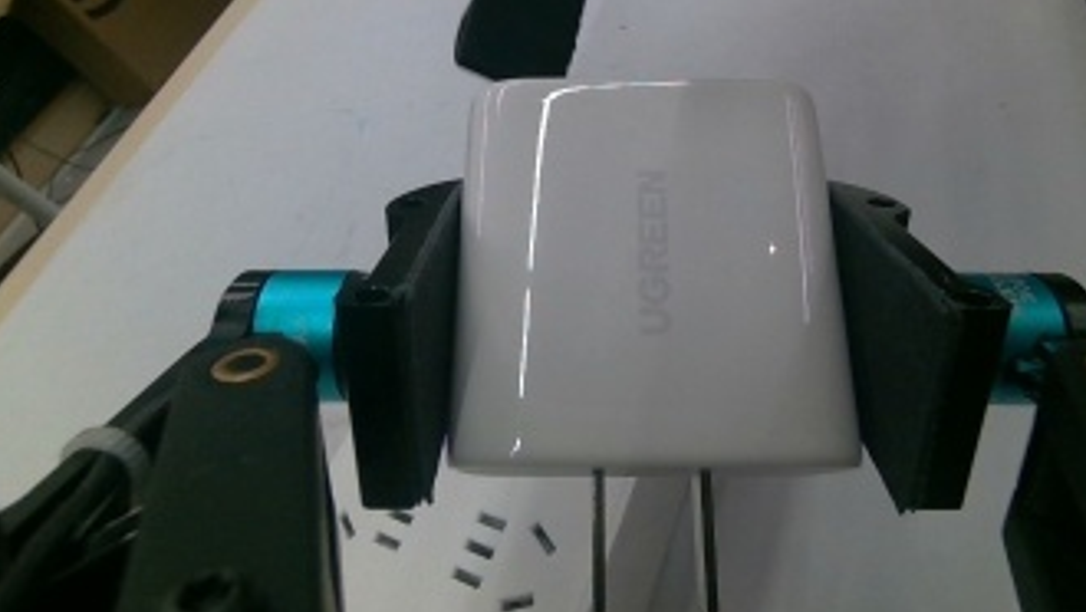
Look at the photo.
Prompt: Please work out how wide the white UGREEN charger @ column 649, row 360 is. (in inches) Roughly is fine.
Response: 2 inches

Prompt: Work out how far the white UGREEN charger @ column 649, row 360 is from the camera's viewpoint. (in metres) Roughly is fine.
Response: 0.09 metres

